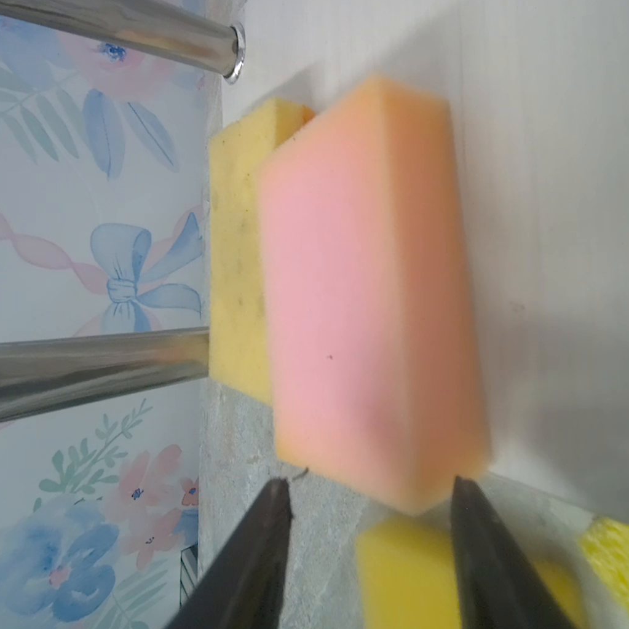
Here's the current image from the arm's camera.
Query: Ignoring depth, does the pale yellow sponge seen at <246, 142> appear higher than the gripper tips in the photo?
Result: Yes.
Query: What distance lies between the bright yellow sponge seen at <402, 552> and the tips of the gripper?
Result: Roughly 13 cm.
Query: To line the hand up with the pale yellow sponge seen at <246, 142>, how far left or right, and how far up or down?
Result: Left 5 cm, up 5 cm.
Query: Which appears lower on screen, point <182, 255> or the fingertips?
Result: The fingertips.
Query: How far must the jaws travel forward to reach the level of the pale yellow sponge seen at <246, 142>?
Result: Roughly 12 cm.
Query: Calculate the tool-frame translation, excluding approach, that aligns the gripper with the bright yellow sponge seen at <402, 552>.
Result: Right 2 cm, down 12 cm.
